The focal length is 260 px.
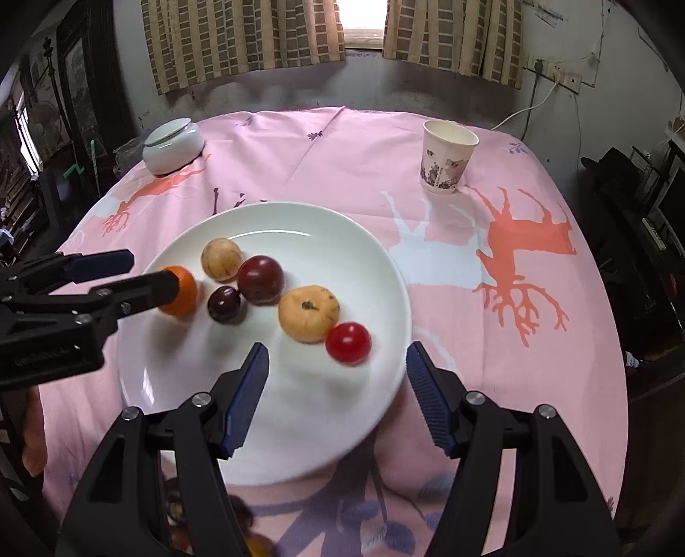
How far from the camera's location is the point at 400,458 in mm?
148

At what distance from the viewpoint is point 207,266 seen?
220mm

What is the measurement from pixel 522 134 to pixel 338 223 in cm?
99.6

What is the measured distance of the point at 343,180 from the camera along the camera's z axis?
34.2 centimetres

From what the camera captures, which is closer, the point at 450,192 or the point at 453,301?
the point at 453,301

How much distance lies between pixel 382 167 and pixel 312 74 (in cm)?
79.4

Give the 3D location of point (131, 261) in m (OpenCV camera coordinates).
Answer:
(-0.159, -0.014, 0.154)

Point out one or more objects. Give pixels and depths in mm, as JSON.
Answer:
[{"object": "paper cup", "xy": [449, 159], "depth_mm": 269}]

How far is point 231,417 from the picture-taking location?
69 millimetres

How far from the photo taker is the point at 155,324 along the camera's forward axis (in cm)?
20.9

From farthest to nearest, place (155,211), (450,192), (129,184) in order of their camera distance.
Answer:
(129,184)
(155,211)
(450,192)

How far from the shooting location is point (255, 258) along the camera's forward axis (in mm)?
211

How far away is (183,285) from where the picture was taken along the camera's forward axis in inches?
7.99

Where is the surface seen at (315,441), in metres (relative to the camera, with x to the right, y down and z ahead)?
(-0.015, 0.107, 0.150)

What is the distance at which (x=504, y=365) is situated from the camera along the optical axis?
17.6 cm

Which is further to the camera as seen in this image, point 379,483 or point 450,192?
point 450,192

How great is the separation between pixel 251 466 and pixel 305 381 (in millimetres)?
76

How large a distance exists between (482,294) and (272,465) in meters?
0.219
